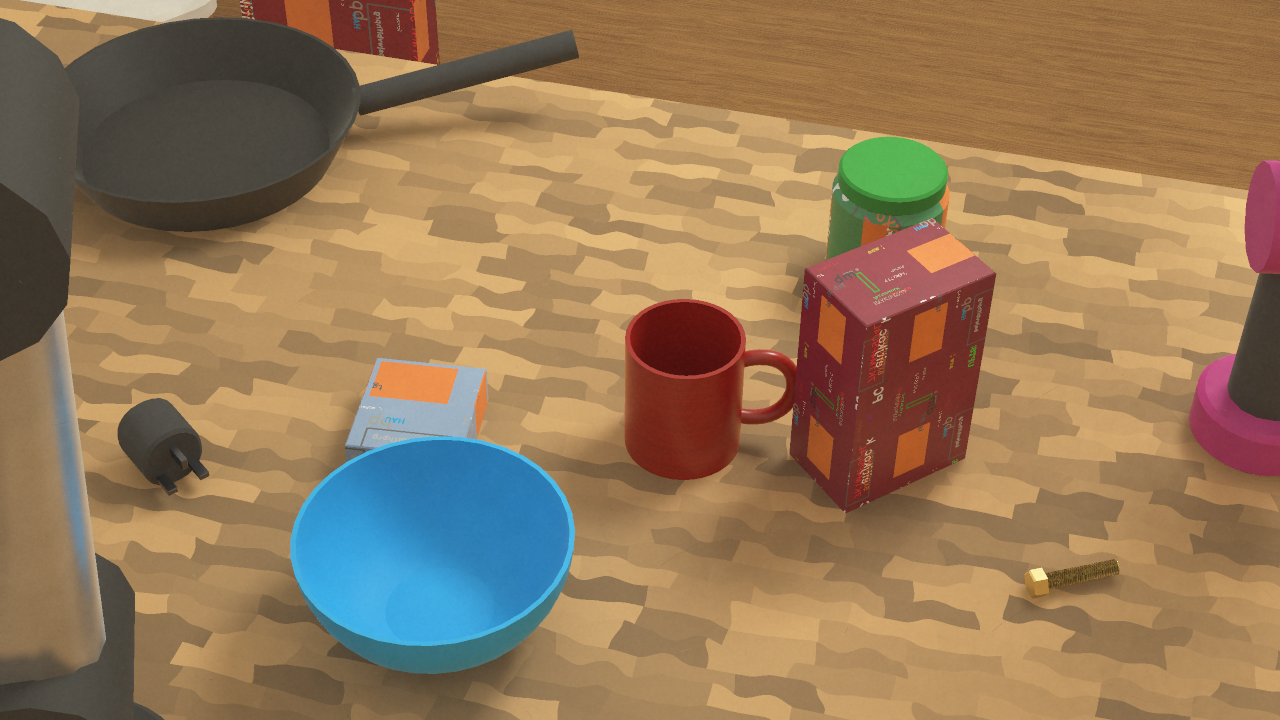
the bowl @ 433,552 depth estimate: 118 cm.
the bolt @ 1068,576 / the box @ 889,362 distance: 17 cm.
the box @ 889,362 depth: 114 cm.
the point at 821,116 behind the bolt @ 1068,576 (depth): 173 cm.
